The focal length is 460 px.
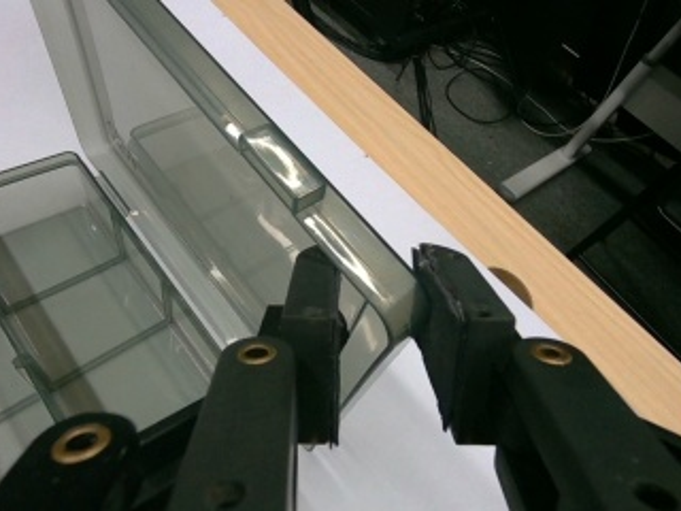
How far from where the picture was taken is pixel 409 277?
95 mm

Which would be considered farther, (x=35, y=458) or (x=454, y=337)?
(x=454, y=337)

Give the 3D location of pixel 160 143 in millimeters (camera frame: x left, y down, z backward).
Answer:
(68, -42, -175)

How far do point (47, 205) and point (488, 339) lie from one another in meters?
0.265

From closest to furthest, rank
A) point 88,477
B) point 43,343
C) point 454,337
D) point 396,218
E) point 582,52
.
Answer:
point 88,477, point 454,337, point 43,343, point 396,218, point 582,52

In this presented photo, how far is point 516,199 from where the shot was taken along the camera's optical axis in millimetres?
1370

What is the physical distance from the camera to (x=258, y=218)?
135mm

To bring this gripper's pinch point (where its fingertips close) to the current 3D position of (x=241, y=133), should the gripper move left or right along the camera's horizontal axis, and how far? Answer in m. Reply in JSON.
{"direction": "left", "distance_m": 0.030}

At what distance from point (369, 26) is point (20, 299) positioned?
1582 mm

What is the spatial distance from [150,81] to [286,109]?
232 mm

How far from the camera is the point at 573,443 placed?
0.051 metres

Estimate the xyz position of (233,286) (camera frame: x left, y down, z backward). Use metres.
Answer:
(0.044, 0.013, -0.191)

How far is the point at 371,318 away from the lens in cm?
9.5

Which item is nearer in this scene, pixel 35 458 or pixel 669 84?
pixel 35 458

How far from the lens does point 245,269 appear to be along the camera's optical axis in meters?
0.173

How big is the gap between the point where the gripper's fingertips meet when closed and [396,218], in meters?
0.226

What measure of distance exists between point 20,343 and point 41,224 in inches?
2.85

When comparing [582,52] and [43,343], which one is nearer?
[43,343]

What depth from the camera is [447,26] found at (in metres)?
1.673

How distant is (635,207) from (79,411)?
104.4cm

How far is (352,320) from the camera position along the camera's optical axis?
0.329 feet

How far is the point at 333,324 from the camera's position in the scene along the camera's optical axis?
0.074 meters

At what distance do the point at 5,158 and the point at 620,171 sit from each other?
181.1 centimetres

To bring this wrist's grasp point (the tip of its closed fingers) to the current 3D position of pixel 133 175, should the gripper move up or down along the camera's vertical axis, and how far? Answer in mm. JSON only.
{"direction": "up", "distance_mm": 45}

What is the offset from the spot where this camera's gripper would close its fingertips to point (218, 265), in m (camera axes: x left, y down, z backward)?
(0.059, -0.002, -0.080)

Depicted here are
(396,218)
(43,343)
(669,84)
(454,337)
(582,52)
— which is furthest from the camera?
(582,52)

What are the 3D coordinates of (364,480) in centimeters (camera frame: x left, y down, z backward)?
(-1.2, 11.2, -22.9)
